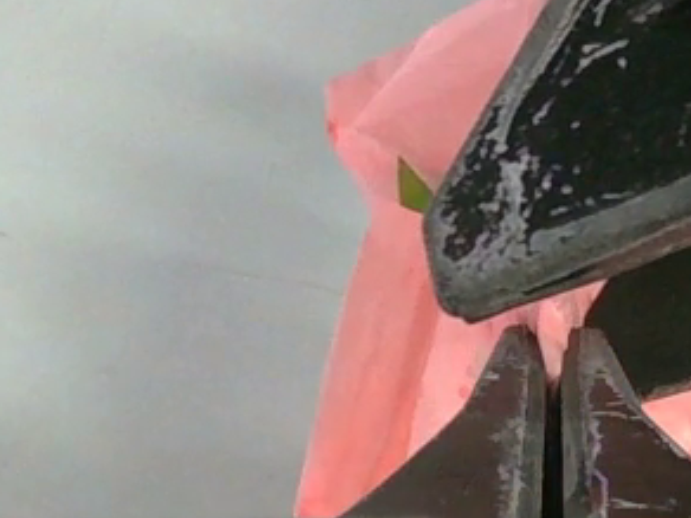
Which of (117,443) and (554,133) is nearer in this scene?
(554,133)

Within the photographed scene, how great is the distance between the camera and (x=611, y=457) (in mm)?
94

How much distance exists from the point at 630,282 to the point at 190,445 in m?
0.35

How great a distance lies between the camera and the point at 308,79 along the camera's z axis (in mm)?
604

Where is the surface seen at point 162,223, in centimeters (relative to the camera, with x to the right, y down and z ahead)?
(-9.2, -1.9, 56.9)

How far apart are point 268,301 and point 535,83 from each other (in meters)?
0.41

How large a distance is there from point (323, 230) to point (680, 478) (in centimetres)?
44.3

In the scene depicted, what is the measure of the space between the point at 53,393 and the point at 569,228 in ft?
1.49

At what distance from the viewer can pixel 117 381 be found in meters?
0.51

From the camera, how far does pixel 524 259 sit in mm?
101

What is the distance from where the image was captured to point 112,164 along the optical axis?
0.61 m

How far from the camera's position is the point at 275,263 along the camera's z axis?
0.53 metres

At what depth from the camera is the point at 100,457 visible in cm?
48.9

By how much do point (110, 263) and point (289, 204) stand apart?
97mm

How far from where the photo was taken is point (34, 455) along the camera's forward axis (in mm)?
503

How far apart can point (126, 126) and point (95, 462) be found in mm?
219

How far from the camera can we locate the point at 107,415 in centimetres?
50.2

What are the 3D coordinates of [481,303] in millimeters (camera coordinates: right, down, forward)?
(14, 5, 104)

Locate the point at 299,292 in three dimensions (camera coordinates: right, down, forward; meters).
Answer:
(-0.020, 0.016, 0.508)
